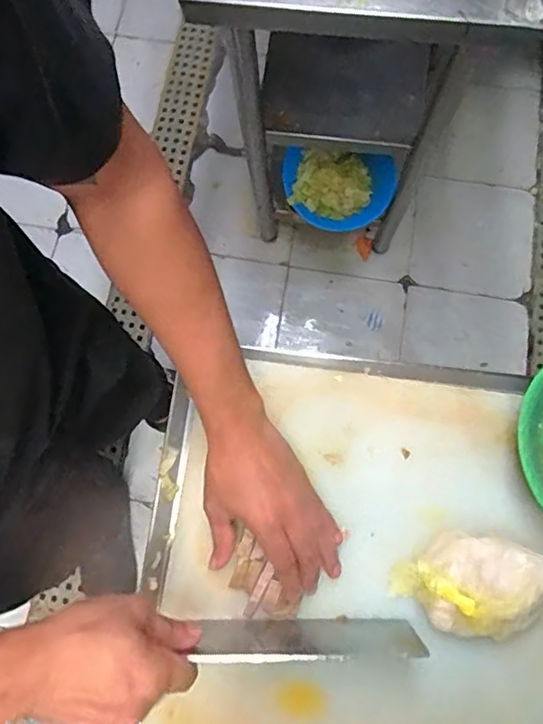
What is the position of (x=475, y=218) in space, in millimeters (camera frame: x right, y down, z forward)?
(521, -371, 1354)

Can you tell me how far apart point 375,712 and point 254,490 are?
20.7 cm

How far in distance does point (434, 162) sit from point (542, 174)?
0.272 metres

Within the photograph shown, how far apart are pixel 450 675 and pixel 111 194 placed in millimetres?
467

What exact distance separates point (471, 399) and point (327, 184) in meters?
0.639

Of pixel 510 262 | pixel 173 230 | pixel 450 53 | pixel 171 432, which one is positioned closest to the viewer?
pixel 173 230

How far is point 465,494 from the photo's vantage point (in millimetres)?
519

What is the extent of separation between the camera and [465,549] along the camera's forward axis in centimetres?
50.0

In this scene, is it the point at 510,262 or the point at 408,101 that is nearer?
the point at 408,101

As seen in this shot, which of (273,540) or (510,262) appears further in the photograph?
(510,262)

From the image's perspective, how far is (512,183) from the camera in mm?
1333

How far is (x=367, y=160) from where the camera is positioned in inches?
40.28

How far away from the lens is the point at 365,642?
50.6cm

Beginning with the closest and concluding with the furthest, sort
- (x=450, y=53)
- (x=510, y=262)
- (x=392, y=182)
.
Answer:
(x=450, y=53) → (x=392, y=182) → (x=510, y=262)

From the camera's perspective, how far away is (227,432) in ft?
1.538

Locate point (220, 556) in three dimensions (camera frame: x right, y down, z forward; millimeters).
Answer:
(-43, 163, 516)

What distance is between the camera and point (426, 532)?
51.4 centimetres

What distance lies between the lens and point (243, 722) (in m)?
0.501

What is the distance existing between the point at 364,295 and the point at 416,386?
81.8 centimetres

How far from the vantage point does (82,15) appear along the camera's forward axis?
307 millimetres

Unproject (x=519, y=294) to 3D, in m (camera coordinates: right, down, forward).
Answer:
(0.599, -0.170, 1.303)

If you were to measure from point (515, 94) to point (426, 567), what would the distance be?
1.287m

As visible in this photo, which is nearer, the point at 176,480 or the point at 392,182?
the point at 176,480
